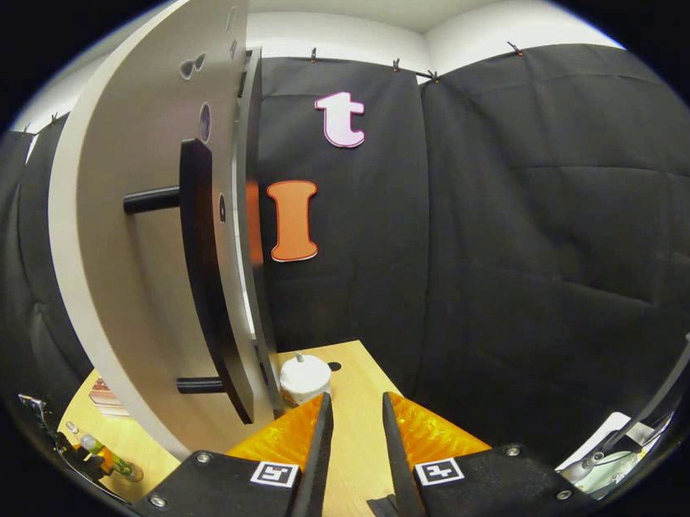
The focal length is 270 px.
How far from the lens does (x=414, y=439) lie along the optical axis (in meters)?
0.079

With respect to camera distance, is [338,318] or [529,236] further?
[338,318]

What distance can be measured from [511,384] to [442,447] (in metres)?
0.882

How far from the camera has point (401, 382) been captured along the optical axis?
3.503 feet

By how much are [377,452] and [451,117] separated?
1.176 m

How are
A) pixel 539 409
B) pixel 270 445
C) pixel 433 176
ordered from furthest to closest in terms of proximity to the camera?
pixel 433 176
pixel 539 409
pixel 270 445

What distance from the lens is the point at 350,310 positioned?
942mm

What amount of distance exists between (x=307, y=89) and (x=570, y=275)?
1.064m

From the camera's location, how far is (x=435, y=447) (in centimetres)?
7.1

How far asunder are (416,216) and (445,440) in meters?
0.932

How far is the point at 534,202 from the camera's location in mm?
592

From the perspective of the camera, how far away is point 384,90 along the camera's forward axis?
831 mm

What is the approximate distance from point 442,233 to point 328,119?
2.026 ft

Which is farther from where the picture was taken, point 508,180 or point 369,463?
point 508,180

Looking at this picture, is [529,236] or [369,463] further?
[529,236]

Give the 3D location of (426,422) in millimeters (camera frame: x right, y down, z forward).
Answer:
(36, 81, 91)

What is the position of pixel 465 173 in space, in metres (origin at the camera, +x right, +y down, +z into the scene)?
(0.405, -0.333, 0.792)

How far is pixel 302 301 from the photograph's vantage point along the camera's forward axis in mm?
896

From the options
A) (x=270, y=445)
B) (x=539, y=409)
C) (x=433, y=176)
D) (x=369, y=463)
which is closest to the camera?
(x=270, y=445)

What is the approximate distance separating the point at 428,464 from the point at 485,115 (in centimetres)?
96.8

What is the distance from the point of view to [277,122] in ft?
2.489

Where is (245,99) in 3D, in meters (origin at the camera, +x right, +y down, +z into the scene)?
(-0.160, -0.292, 0.331)

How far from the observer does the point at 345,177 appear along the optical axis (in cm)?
85.4
